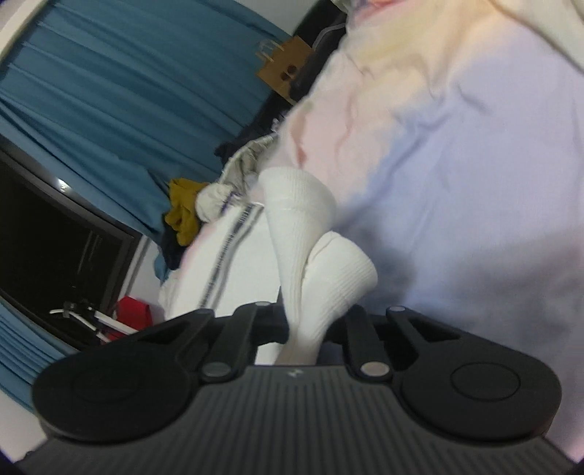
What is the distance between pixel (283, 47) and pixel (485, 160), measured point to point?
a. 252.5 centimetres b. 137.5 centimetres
b
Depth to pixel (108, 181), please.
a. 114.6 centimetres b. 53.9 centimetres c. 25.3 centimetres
a
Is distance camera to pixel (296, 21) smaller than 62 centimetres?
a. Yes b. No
b
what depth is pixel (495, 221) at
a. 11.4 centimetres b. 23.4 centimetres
a
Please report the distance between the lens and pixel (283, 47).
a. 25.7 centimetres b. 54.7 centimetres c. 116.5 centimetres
c
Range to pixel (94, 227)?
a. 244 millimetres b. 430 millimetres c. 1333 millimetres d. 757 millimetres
c
